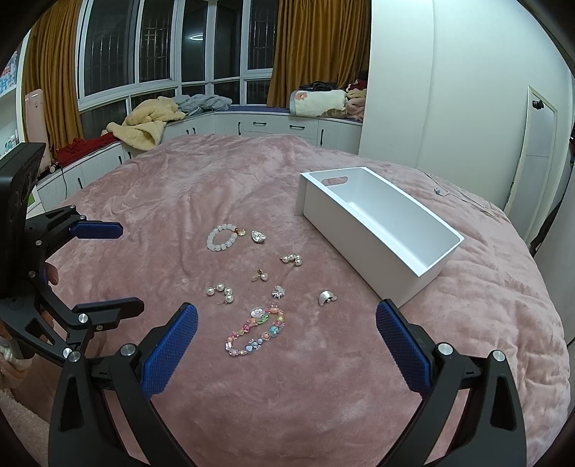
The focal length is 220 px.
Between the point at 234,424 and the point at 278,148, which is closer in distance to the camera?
the point at 234,424

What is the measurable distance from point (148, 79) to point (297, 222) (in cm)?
249.0

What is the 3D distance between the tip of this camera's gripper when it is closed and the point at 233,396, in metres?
0.172

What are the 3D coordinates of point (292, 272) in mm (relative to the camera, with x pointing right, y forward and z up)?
(8, 356, -54)

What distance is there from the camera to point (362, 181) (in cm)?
49.5

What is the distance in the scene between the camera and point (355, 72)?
5.020ft

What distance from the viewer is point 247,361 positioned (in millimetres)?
237

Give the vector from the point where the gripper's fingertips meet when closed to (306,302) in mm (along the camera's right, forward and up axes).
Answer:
(27, 184, -56)

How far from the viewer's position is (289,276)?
348mm

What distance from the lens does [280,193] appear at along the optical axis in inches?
20.30

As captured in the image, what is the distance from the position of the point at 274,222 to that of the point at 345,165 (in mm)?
446

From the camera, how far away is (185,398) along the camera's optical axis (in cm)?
18.7

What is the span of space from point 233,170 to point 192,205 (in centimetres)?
16.7

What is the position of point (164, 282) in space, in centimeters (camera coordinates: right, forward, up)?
(-19.9, 31.2, -7.1)

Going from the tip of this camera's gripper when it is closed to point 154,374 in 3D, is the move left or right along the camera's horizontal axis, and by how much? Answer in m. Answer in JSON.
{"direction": "left", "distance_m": 0.050}

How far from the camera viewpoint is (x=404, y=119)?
105.5 cm

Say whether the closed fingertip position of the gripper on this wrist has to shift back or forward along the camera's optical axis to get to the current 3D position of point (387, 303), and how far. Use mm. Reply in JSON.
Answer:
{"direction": "back", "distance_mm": 30}

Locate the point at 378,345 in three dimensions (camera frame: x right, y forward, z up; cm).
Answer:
(12.4, 25.9, -14.6)

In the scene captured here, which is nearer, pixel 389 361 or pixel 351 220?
pixel 389 361

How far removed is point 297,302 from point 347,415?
17.6cm

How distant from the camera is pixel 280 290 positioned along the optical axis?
320 mm

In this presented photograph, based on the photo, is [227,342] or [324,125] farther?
[324,125]

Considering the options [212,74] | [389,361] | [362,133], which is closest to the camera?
[389,361]

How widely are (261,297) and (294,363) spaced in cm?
10.9

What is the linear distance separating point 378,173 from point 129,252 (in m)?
0.756

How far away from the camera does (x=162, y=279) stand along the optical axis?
1.043 feet

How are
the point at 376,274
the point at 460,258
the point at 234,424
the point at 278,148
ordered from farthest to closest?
1. the point at 278,148
2. the point at 460,258
3. the point at 376,274
4. the point at 234,424
